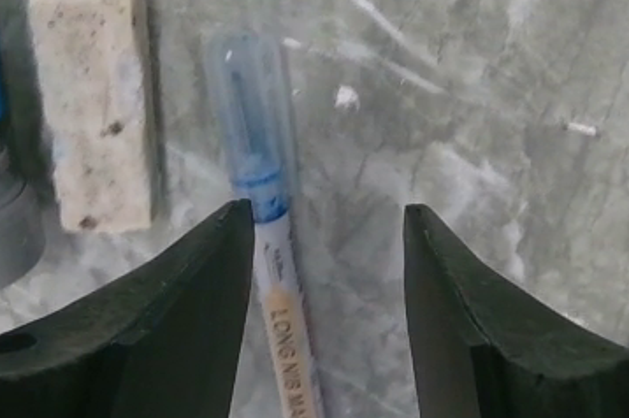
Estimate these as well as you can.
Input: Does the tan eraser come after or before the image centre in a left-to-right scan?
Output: before
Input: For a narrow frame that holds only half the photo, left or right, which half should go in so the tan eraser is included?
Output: left
